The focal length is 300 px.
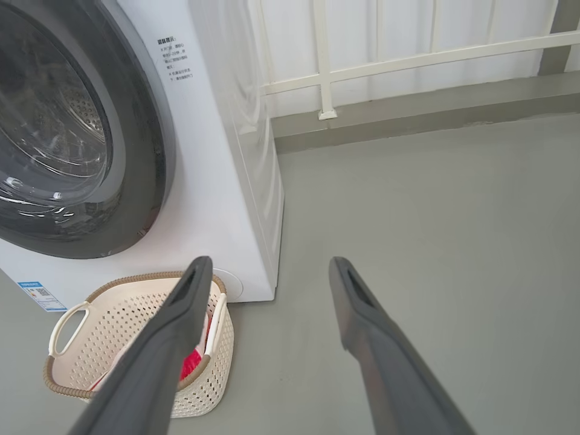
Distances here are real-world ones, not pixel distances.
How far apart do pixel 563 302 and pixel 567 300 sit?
11mm

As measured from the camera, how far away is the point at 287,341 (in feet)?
1.858

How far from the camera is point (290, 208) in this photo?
0.945 metres

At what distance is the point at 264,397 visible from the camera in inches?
18.98

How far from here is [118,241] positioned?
481 mm

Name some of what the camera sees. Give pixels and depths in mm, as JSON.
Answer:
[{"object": "white railing", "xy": [420, 60], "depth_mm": 1248}]

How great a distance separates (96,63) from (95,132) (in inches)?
5.93

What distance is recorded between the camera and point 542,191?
82.9 centimetres

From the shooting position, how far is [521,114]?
3.901 ft

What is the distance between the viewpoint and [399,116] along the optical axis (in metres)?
1.222

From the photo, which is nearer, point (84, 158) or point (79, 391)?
point (79, 391)

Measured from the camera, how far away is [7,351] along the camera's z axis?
62.8 cm

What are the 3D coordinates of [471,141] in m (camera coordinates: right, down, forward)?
(0.629, -0.262, 1.111)

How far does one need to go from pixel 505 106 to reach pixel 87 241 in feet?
4.639

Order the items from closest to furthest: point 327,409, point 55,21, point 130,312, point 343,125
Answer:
point 55,21 → point 327,409 → point 130,312 → point 343,125

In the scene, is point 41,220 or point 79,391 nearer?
point 79,391

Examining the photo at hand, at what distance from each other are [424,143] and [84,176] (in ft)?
3.595

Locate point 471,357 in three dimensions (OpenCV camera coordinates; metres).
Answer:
(0.301, 0.233, 0.499)
